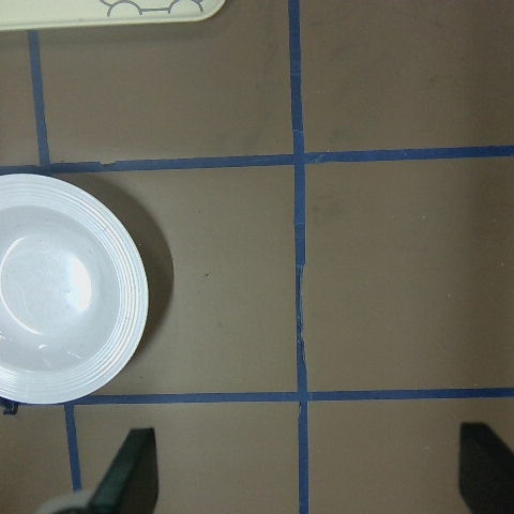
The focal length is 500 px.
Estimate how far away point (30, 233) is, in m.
0.478
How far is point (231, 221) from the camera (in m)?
0.482
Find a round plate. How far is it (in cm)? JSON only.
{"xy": [35, 302], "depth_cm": 49.4}
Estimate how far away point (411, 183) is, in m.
0.471
